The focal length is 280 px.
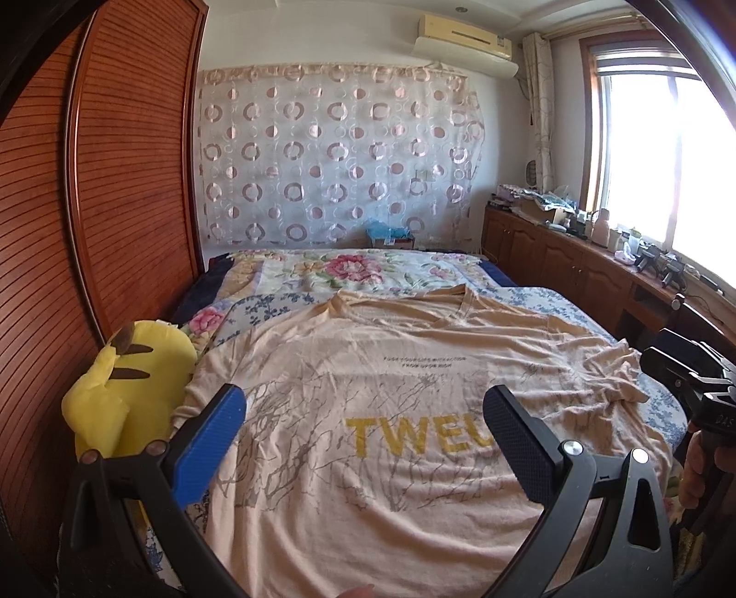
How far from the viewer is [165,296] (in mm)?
872

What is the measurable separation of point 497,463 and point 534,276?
180.6 cm

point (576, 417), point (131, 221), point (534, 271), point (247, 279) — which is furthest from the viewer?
point (534, 271)

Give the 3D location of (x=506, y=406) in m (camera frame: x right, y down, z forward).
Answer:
(0.050, 0.036, 0.087)

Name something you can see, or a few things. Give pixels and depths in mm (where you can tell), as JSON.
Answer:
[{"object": "peach T-shirt", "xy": [392, 367], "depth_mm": 320}, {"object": "floral quilt", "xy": [349, 272], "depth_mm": 1262}, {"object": "yellow plush toy", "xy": [124, 395]}, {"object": "wooden wardrobe", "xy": [68, 230]}]

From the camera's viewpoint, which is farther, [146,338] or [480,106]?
[480,106]

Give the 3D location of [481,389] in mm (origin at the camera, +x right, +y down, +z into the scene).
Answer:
(128, 93, 286)

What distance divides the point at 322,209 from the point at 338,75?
41.91 inches

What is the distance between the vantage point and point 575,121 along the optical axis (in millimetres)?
1306

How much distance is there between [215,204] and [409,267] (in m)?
1.554

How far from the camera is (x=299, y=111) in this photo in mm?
1626

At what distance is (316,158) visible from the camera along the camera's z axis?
1.821m

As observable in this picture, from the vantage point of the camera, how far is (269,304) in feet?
1.498

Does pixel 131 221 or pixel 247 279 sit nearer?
pixel 131 221

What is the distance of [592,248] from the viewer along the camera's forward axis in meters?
1.183

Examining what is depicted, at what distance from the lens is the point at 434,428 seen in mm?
245

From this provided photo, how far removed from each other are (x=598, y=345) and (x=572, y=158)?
1.973m

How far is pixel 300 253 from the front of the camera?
4.666ft
